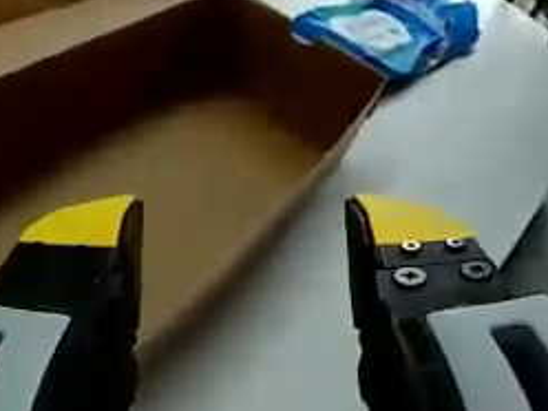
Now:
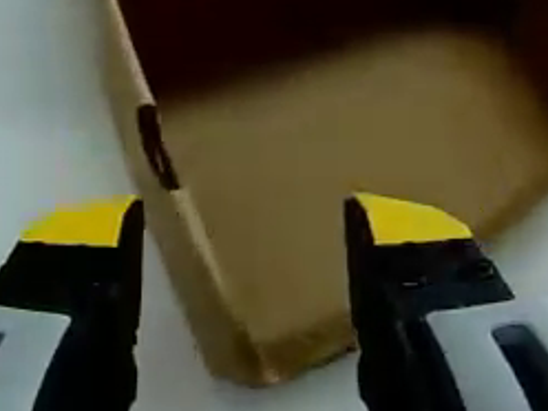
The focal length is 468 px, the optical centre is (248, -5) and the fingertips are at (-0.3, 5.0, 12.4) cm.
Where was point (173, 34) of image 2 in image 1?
out of view
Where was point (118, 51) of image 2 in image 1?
out of view
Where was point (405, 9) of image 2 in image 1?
[149, 93]
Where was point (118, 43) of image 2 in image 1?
out of view
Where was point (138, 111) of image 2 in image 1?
out of view
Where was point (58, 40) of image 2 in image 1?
out of view
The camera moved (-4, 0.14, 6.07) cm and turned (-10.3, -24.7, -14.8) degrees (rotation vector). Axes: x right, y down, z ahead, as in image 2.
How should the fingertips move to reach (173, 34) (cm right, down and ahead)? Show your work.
In image 1: out of view, so can't triangulate
Depth by eye ≈ 23.5 cm
Right of the camera = (x - centre x) × depth / focal length = (173 - 248) × 23.5 / 468 = -3.8 cm
Down from the camera = (y - centre y) × depth / focal length = (34 - (-5)) × 23.5 / 468 = 2.0 cm
From the fingertips = (right, down, depth) - fingertips = (-3.8, 2.0, 23.5) - (-0.3, 5.0, 12.4) = (-3.5, -3.0, 11.1) cm
Between the fingers? no
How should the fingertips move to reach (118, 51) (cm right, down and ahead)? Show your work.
In image 1: out of view, so can't triangulate
Depth by eye ≈ 15.7 cm
Right of the camera ≈ -4.5 cm
Down from the camera ≈ 2.0 cm
From the fingertips = (right, down, depth) - fingertips = (-4.5, 2.0, 15.7) - (-0.3, 5.0, 12.4) = (-4.2, -3.0, 3.3) cm
Between the fingers? no
